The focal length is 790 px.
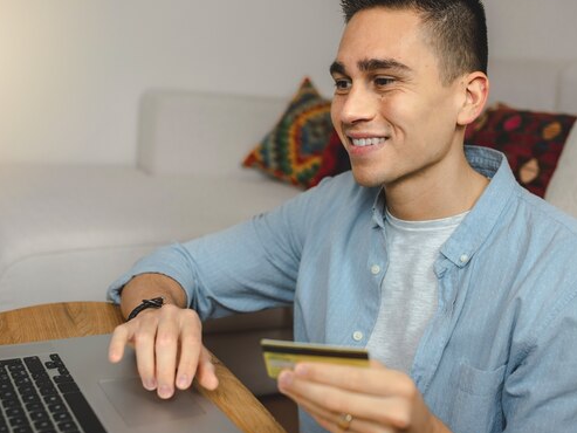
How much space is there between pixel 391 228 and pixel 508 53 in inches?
65.9

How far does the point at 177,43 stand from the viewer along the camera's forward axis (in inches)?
120

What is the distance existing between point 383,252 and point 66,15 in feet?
6.90

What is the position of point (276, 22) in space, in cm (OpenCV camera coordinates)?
(-5, -79, 318)

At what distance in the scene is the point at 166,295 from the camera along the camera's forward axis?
120cm

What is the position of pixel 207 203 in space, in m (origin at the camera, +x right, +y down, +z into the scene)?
(-0.25, -0.04, 2.40)

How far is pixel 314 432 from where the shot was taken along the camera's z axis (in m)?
1.15

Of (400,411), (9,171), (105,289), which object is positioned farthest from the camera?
(9,171)

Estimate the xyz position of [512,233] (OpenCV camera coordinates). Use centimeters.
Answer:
(29, 2, 102)

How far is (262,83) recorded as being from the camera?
3225mm

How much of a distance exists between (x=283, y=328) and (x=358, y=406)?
58.6 inches

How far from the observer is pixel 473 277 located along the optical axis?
101cm

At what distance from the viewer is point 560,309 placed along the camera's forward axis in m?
0.90

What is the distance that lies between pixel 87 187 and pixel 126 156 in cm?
60

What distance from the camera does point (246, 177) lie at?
2.99 metres

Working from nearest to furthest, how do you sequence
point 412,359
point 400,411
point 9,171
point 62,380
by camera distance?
1. point 400,411
2. point 62,380
3. point 412,359
4. point 9,171

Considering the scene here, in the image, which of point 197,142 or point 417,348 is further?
point 197,142

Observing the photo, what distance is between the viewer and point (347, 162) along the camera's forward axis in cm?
223

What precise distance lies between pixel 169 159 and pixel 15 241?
1.01 metres

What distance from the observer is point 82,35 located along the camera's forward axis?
114 inches

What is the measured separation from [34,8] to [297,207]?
1846 millimetres

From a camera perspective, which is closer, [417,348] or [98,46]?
[417,348]
